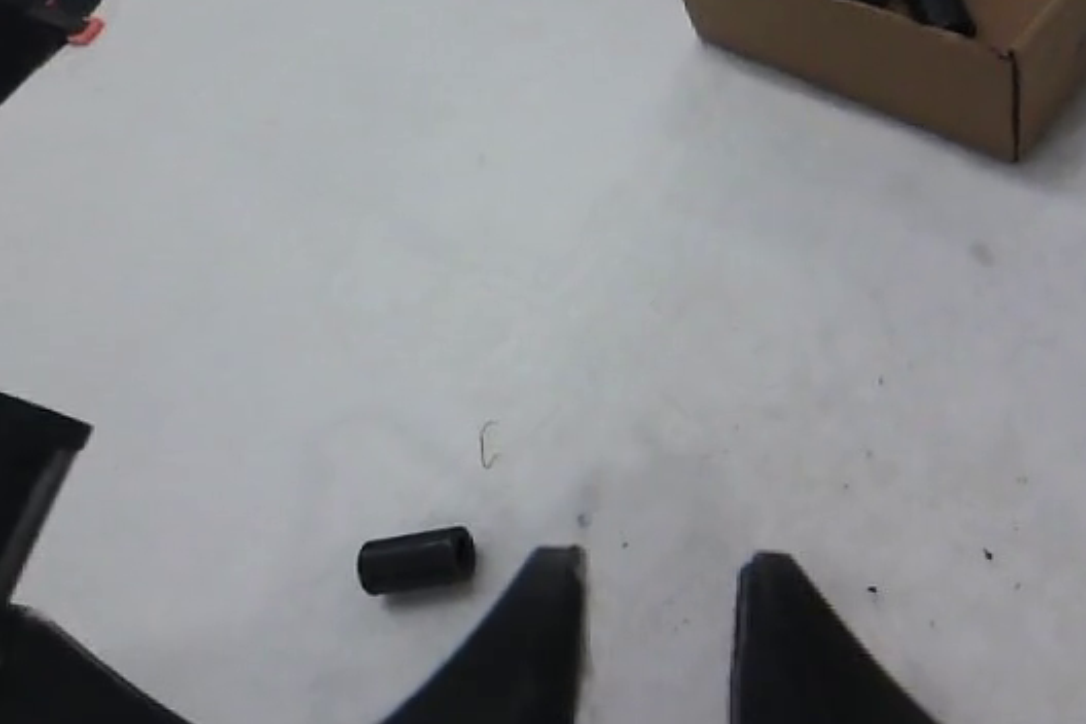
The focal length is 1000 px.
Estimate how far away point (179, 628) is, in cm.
36.6
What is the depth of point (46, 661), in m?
0.175
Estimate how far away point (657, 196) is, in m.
0.389
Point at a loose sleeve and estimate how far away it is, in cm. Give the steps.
Pixel: (416, 560)
Opposite edges: (359, 572), (475, 552)
Span in the image = sqrt((475 - 359)^2 + (572 - 552)^2) = 118 px
Real span: about 3.8 cm
Distance from the camera = focal length * real span / span in the image = 1000 * 3.8 / 118 = 32.2 cm
